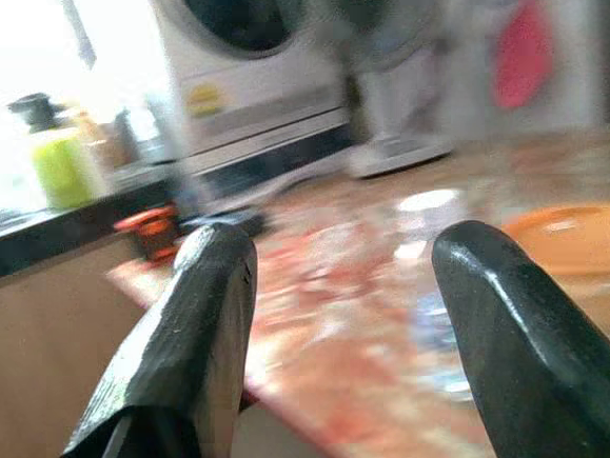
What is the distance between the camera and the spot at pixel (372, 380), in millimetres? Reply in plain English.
The range from the camera to the spot at pixel (372, 380) is 323 mm.
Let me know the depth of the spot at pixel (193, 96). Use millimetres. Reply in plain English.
Seen from the camera, the spot at pixel (193, 96) lies at a depth of 1142 mm.
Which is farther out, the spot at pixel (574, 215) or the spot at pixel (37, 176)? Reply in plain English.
Of the pair the spot at pixel (574, 215) and the spot at pixel (37, 176), the one farther out is the spot at pixel (37, 176).
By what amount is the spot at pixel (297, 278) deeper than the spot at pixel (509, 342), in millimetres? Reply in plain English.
Compared with the spot at pixel (509, 342), the spot at pixel (297, 278) is farther from the lens by 473 mm.
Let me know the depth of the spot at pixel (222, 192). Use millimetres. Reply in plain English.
From the lens, the spot at pixel (222, 192) is about 1218 mm away.
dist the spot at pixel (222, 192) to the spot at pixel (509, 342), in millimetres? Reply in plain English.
The actual distance between the spot at pixel (222, 192) and the spot at pixel (509, 342) is close to 1185 mm.
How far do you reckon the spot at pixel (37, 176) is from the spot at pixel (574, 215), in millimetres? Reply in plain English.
Straight-line distance, the spot at pixel (37, 176) to the spot at pixel (574, 215): 1263 mm.
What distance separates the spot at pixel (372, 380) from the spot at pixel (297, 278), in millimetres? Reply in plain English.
Between the spot at pixel (372, 380) and the spot at pixel (297, 278), the distance is 232 mm.
